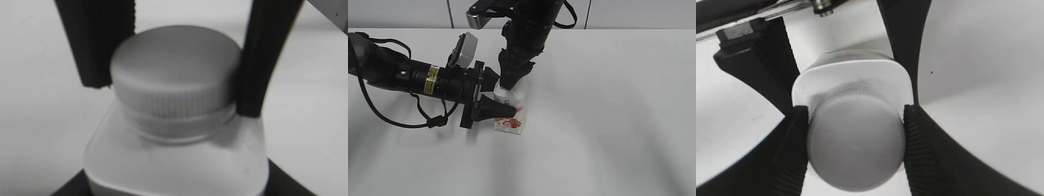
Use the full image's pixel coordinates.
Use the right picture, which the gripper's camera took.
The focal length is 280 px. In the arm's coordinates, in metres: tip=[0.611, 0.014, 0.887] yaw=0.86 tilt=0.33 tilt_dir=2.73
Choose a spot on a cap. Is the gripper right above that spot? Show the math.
Cap: at (856, 144)
Where the gripper would land: (856, 127)
Error right in the image ≈ 0.002 m
Error up in the image ≈ 0.001 m
Image right, in the arm's axes = (cos(yaw), sin(yaw)) = (cos(0.86), sin(0.86)) = (0.652, 0.758)
Image up, in the arm's axes = (-sin(yaw), cos(yaw)) = (-0.758, 0.652)
Move = error right · image right + error up · image up = 0.002 · (0.652, 0.758) + 0.001 · (-0.758, 0.652) = (0.001, 0.002) m
Goal = tip + move = (0.611, 0.014) + (0.001, 0.002) = (0.612, 0.016) m
Length of the move = √(0.001² + 0.002²) = 0.002 m
Lined up (within 0.02 m)? 0.002 < 0.02, so yes
